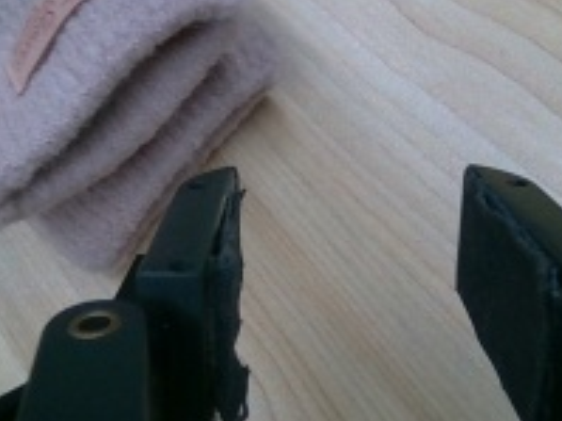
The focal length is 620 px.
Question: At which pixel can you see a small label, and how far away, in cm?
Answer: <52, 21>, 13.5 centimeters

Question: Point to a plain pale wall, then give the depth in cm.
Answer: No plain pale wall in this image

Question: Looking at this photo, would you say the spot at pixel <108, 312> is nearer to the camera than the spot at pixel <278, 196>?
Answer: Yep

